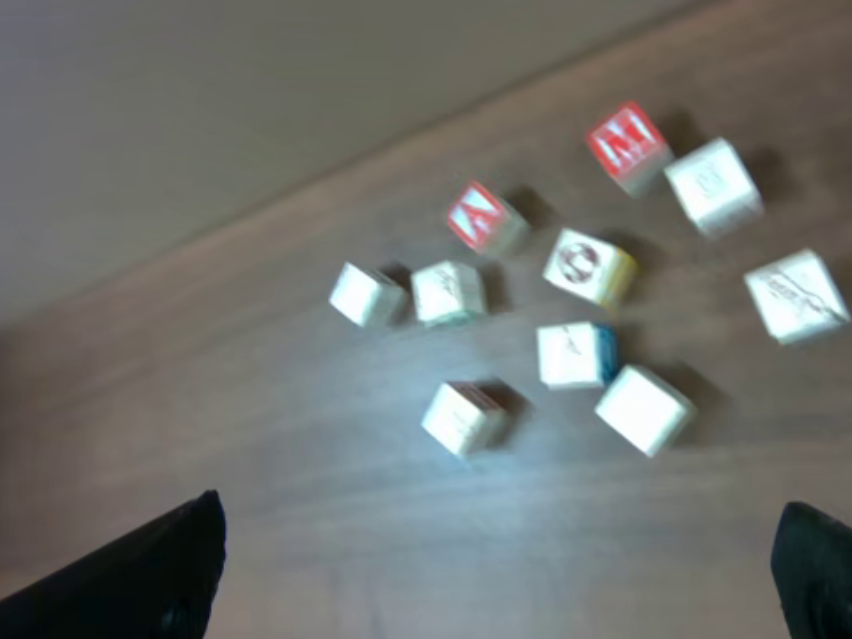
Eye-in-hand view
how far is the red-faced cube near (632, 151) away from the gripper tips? 23.7 centimeters from the fingertips.
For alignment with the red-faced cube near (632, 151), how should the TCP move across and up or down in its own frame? Move 6.6 centimeters to the right and 2.7 centimeters up.
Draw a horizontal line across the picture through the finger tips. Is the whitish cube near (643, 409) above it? Yes.
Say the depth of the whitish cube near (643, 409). Around 27.3 centimeters.
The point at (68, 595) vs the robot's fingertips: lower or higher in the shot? The point at (68, 595) is lower in the shot.
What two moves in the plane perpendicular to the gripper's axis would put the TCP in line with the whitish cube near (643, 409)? The alignment correction needed for the whitish cube near (643, 409) in the end effector's frame is 6.8 centimeters to the right and 8.1 centimeters down.
